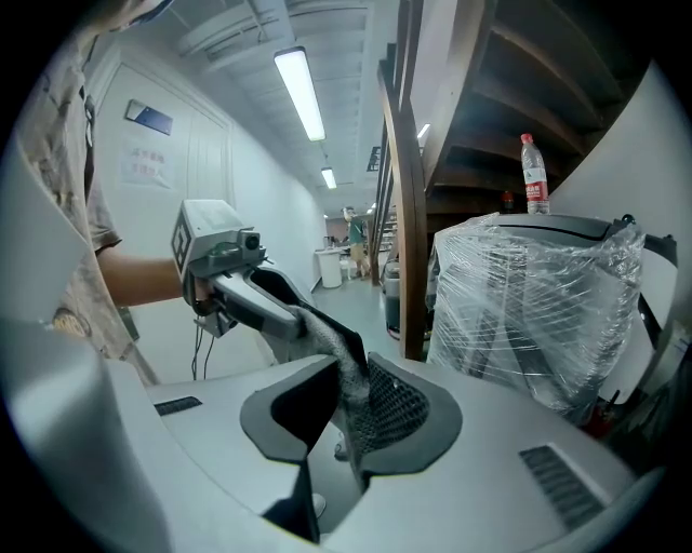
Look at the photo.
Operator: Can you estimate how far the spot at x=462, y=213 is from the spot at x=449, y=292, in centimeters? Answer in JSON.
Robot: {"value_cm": 93.8}
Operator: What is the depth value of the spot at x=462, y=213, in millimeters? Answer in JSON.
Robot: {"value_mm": 1091}
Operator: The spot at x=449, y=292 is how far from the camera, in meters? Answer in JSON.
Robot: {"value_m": 0.531}
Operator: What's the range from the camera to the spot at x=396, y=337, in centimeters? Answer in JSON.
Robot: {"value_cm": 154.4}
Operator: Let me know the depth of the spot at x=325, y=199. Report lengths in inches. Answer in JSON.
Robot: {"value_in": 175.8}
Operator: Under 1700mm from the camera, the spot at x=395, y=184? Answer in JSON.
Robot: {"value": true}
